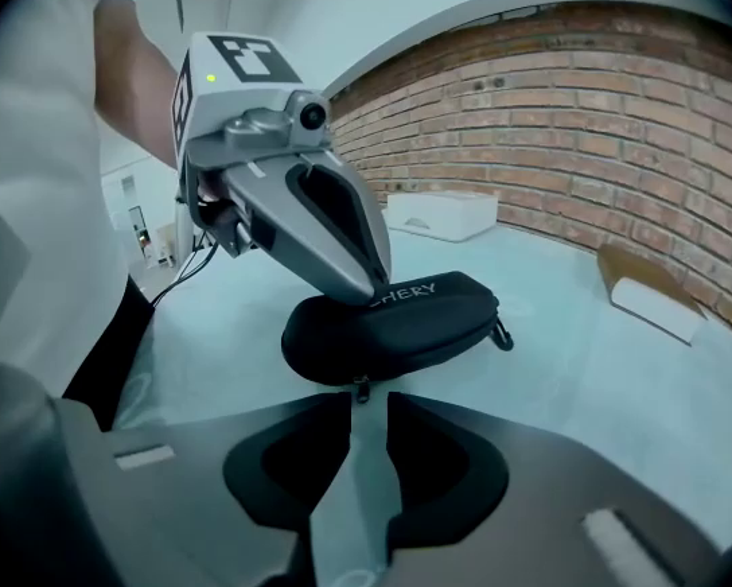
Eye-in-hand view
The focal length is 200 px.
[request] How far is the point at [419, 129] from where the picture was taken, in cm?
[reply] 66.4cm
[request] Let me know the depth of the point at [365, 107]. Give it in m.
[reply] 0.824m
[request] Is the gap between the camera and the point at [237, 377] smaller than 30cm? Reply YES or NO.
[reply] YES
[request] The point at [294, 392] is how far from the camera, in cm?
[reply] 13.5cm
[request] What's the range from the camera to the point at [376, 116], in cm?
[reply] 80.2cm
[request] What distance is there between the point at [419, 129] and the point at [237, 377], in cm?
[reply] 93.8cm
